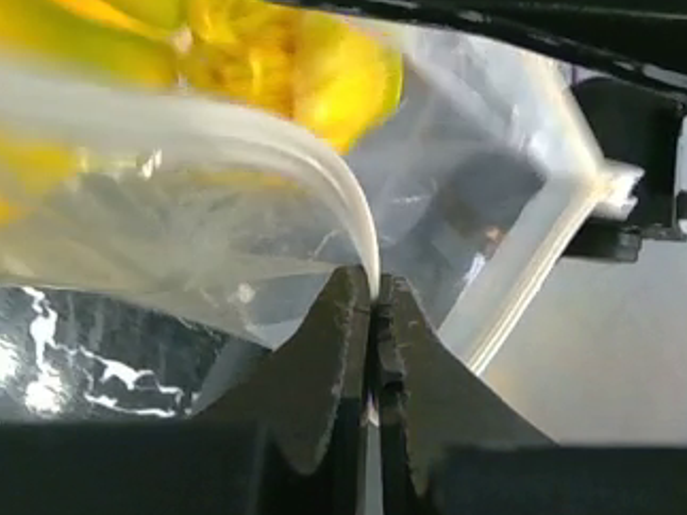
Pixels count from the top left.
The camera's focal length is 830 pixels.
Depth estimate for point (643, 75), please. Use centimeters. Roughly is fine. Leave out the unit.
10

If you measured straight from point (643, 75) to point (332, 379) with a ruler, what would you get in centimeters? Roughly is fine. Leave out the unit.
5

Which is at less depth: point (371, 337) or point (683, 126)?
point (371, 337)

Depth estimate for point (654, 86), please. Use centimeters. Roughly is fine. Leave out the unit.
10

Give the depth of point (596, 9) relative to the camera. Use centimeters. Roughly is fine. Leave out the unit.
9

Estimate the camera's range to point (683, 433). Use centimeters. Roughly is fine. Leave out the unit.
73

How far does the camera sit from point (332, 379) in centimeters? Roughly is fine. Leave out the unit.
9

